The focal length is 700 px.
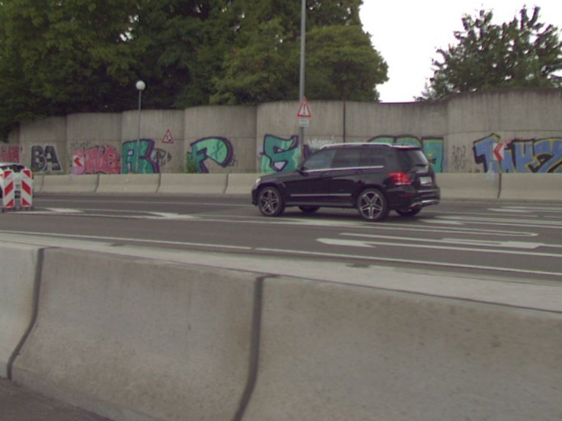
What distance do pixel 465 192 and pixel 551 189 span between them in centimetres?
721

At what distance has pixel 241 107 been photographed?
109 ft

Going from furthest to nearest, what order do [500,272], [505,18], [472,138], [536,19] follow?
1. [505,18]
2. [536,19]
3. [472,138]
4. [500,272]

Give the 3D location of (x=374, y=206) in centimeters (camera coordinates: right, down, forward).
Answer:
(197, -9, 1489)

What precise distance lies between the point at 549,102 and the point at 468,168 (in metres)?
13.0

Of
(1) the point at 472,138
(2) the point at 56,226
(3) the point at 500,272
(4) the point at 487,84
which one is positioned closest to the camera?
(3) the point at 500,272

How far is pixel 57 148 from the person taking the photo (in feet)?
136

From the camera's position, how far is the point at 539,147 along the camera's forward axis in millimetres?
25057

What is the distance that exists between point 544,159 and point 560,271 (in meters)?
17.8

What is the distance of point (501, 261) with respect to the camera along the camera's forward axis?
9.50 m

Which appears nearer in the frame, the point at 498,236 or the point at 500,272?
the point at 500,272

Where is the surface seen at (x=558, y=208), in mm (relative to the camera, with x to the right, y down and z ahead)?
(6880, -83, 17746)

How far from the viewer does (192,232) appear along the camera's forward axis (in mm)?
13603

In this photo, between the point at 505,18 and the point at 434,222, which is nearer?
the point at 434,222

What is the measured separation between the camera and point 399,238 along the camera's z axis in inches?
476

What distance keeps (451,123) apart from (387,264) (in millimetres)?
19278

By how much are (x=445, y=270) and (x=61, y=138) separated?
36555 mm

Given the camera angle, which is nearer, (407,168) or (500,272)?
(500,272)

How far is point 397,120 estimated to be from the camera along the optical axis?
101 ft

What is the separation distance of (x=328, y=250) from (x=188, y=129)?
24.9 metres

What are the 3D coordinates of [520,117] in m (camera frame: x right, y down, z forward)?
(8.49, -3.24, 25.09)

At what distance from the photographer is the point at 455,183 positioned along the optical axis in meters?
13.8

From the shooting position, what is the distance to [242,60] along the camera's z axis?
111 ft
